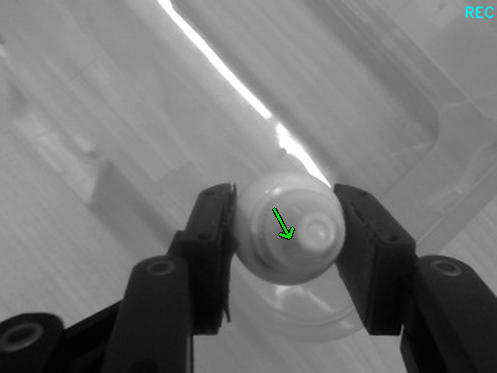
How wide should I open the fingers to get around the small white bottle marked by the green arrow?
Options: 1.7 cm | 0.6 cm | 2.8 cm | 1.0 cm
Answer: 2.8 cm
